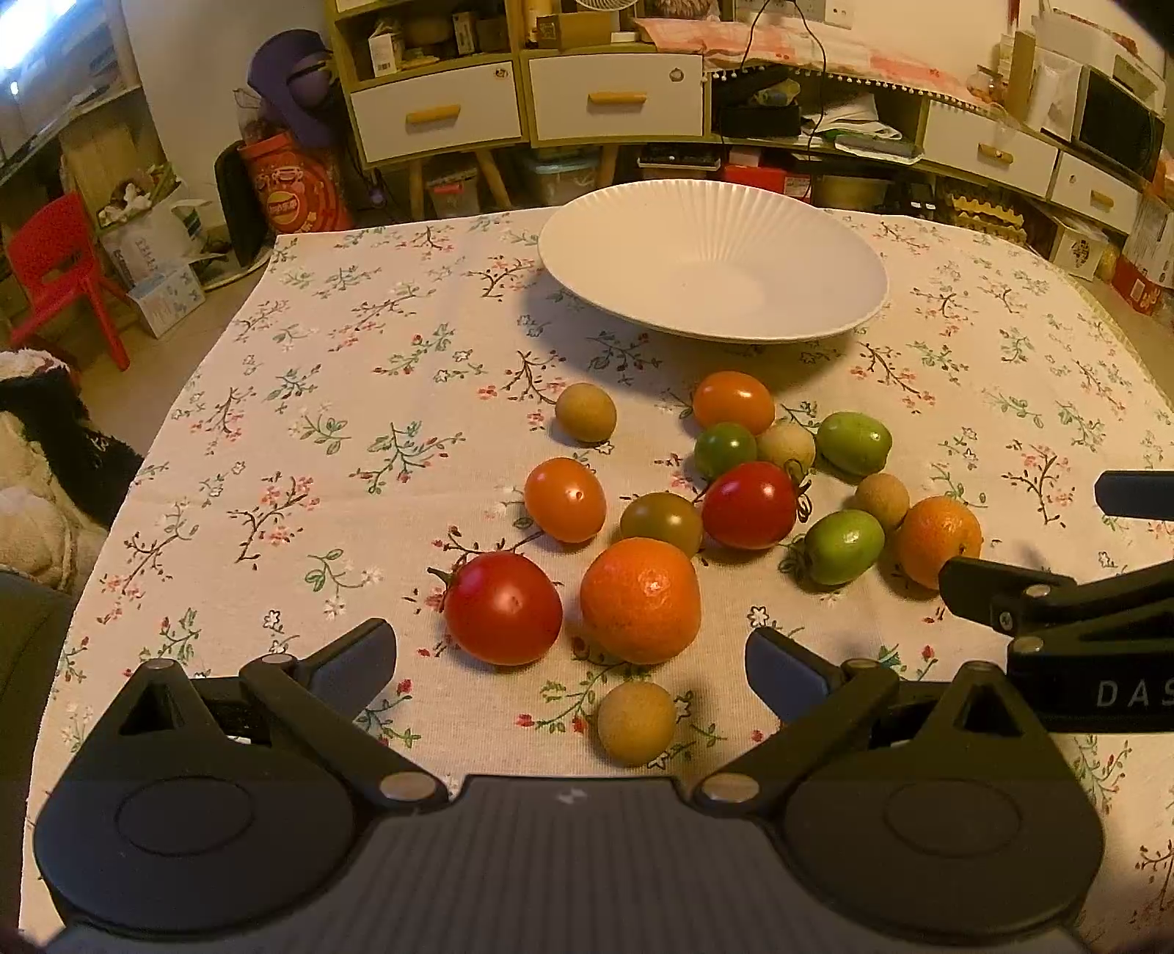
### Give me the width of the orange tomato seen at (564, 494), please. (Unit: mm)
35

### Which lies at the greater depth: the white plate seen at (682, 256) or the pale round fruit seen at (637, 713)?
white plate

